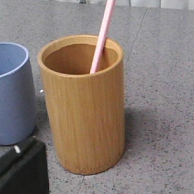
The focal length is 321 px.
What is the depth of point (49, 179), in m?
0.348
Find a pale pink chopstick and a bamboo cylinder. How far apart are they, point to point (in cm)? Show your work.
Pale pink chopstick: pixel (107, 13), depth ≈ 32.5 cm
Bamboo cylinder: pixel (83, 108), depth ≈ 30.1 cm
Difference in the image plane ≈ 9.5 cm
Depth difference = 32.5 - 30.1 = 2.4 cm
Total distance = √(difference in the image plane² + depth difference²) = √(9.5² + 2.4²) = 9.8 cm
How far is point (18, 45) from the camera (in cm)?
37.3
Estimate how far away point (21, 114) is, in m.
0.367
